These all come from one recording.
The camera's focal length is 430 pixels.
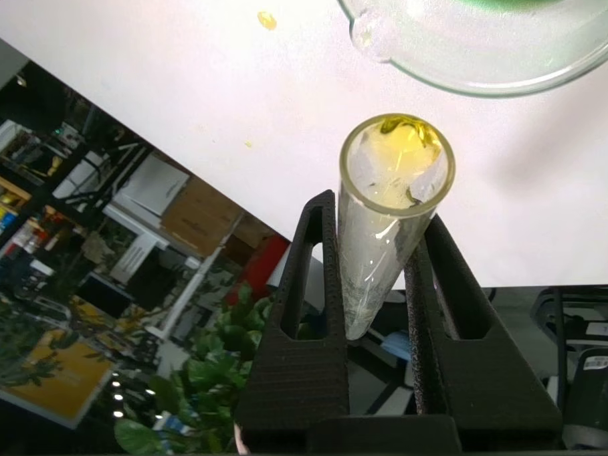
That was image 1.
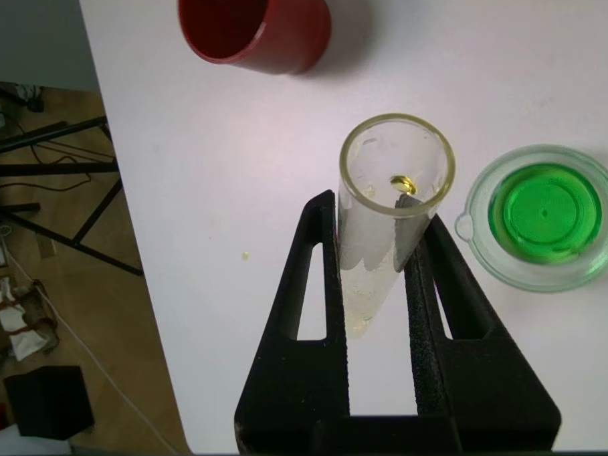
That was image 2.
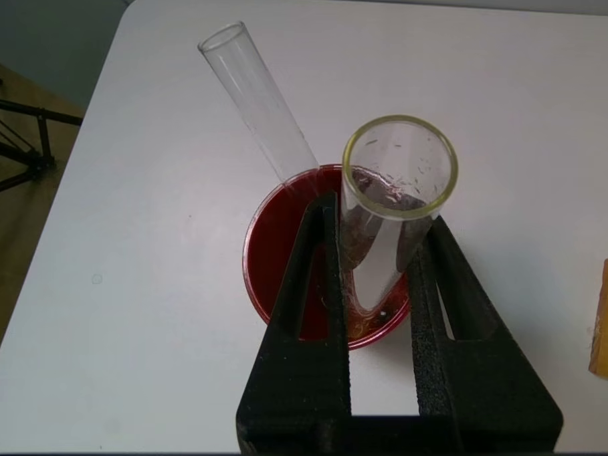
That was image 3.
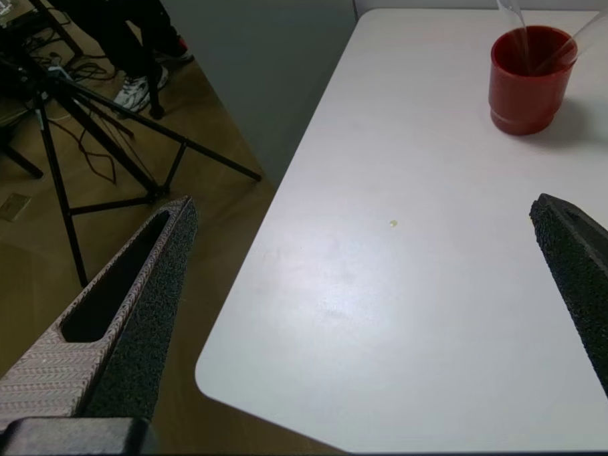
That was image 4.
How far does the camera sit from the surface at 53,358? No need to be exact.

Looks like 7 cm.

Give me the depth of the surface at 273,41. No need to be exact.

It's roughly 83 cm from the lens.

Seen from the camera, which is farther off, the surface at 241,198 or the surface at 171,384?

It's the surface at 241,198.

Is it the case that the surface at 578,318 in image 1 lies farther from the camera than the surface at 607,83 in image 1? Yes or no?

yes

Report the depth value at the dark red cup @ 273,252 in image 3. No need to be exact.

It's 22 cm away.

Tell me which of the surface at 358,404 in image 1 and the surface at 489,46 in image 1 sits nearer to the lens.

The surface at 489,46 in image 1 is closer.

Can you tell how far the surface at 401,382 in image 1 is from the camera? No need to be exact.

237 cm from the camera.

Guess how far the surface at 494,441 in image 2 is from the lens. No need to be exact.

Approximately 7 cm.

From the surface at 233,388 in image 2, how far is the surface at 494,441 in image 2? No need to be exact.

About 43 cm, straight-line.

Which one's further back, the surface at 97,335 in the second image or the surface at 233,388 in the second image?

Probably the surface at 97,335 in the second image.

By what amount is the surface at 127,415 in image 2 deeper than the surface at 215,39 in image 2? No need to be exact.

Something like 164 cm.

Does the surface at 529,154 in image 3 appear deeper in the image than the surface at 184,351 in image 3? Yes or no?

no

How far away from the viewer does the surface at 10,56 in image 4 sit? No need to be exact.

Close to 116 cm.

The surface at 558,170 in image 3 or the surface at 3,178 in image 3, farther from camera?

The surface at 3,178 in image 3 is further away.

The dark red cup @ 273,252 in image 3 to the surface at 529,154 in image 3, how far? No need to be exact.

Straight line: 17 cm.

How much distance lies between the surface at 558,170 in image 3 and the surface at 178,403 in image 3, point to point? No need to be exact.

That's roughly 28 cm.

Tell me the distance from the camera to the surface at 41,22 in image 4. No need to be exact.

The depth is 263 cm.

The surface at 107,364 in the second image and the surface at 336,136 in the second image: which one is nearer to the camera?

It's the surface at 336,136 in the second image.

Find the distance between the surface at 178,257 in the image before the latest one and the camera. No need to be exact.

The camera is 32 cm from the surface at 178,257 in the image before the latest one.

